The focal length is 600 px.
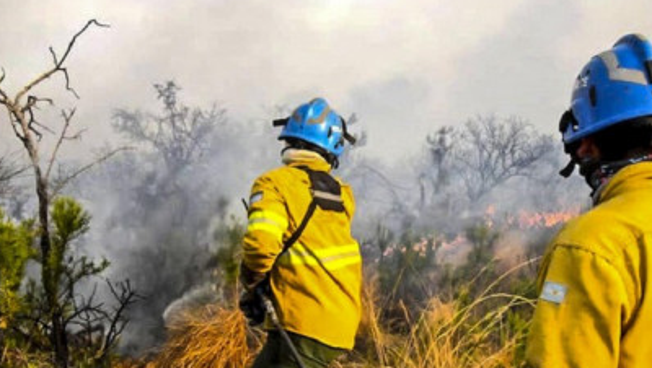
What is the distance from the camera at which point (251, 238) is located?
3.13m

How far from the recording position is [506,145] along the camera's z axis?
15086 mm

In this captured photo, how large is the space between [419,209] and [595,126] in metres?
11.5

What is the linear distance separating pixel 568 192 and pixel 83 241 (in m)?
10.8

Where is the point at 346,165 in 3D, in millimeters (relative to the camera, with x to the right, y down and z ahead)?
(543, -480, 15978)

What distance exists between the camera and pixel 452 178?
46.5 ft

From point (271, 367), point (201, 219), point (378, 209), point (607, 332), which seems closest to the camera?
point (607, 332)

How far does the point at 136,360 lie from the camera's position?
593cm

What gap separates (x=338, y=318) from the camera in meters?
3.22

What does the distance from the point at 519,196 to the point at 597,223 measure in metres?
13.2

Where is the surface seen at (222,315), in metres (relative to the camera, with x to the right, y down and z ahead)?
(-0.98, 1.25, 5.69)

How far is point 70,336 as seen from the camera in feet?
13.0

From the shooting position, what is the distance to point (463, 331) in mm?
4799

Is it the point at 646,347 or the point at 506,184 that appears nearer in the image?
the point at 646,347

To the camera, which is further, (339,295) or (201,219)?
(201,219)

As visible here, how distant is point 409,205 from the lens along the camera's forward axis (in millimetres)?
13361

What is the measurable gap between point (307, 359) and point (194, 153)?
1073 cm

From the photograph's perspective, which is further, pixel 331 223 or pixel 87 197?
pixel 87 197

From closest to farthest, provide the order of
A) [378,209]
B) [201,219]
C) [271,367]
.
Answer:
[271,367] < [201,219] < [378,209]

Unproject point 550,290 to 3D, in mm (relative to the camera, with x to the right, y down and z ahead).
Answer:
(530, 253, 1404)

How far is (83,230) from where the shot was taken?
11.3ft

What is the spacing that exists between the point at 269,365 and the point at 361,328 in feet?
9.36

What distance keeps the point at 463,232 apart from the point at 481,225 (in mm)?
2501
